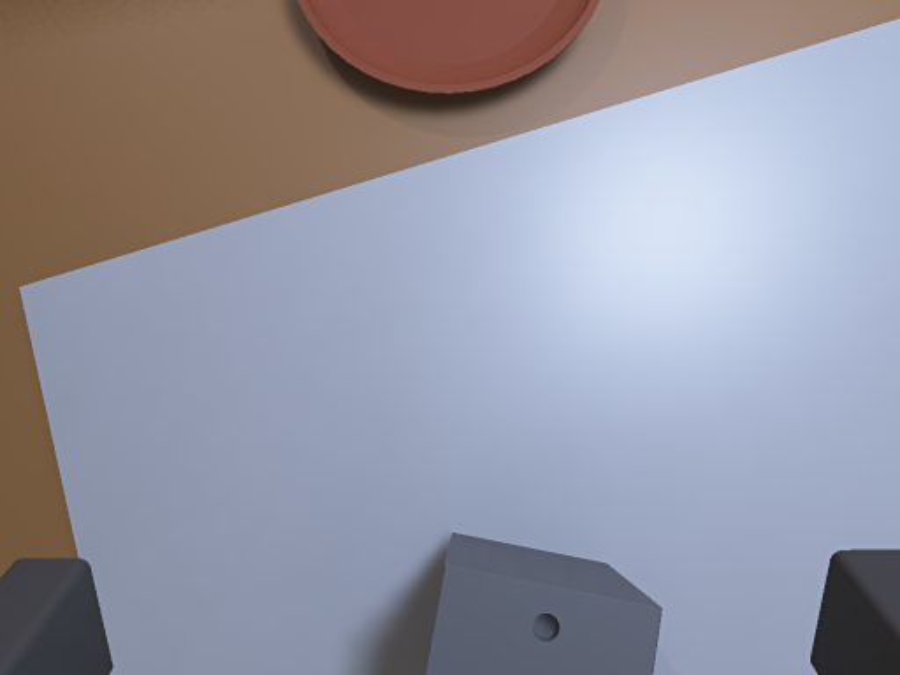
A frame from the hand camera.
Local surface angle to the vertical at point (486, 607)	90°
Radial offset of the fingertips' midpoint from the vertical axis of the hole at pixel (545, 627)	3.1 cm
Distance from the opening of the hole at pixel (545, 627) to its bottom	0.4 cm
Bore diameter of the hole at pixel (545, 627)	0.7 cm
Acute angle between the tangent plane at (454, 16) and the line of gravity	90°
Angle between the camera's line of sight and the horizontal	81°
